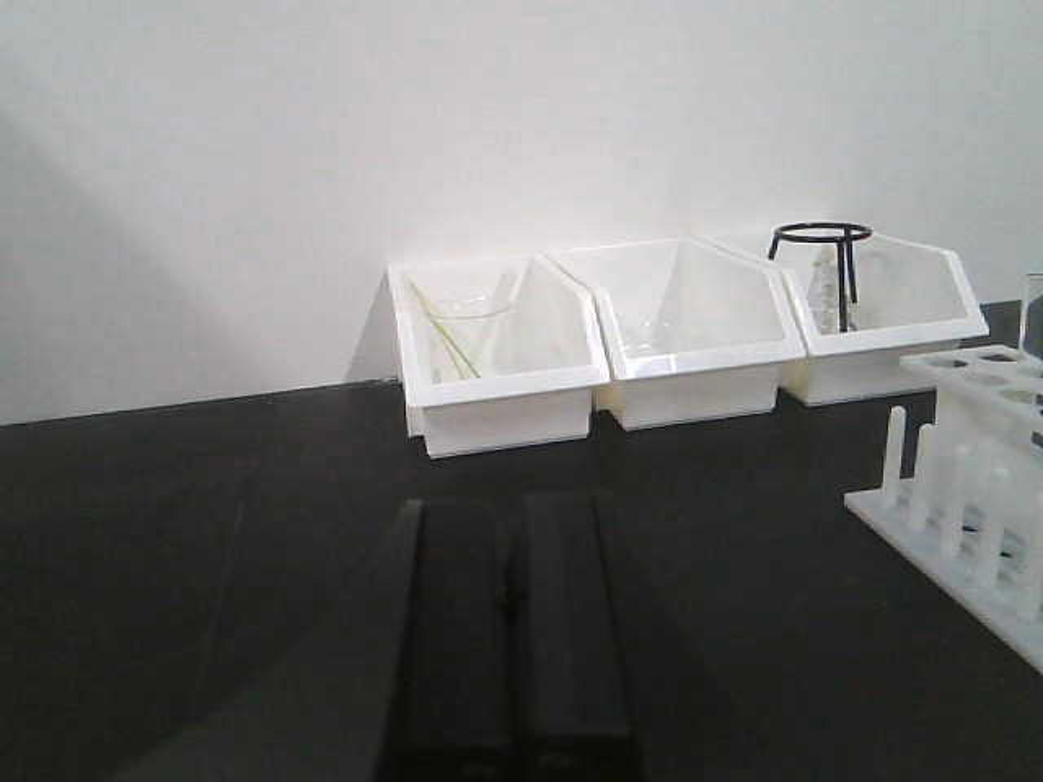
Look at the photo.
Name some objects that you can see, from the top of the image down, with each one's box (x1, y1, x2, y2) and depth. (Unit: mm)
black metal ring stand: [768, 222, 872, 332]; 691 mm
white plastic bin: [706, 230, 988, 406]; 721 mm
white plastic bin: [551, 238, 803, 430]; 784 mm
white plastic bin: [388, 254, 608, 458]; 753 mm

